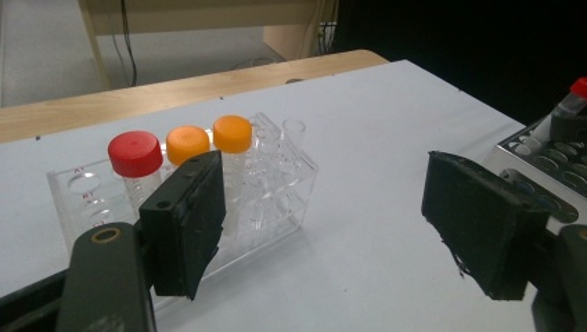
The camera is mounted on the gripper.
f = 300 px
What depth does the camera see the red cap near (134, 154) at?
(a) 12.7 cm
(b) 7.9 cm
a

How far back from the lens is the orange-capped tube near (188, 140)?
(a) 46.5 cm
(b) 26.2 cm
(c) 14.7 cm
c

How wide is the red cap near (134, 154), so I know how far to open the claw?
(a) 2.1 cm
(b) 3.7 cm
a

